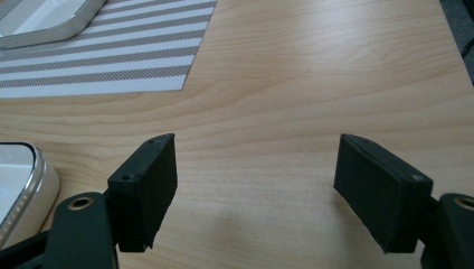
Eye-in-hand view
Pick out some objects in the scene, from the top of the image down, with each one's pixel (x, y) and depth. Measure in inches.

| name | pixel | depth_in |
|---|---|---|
| white tray | [31, 21] | 13.5 |
| striped placemat | [130, 45] | 9.2 |
| white container | [29, 187] | 5.4 |

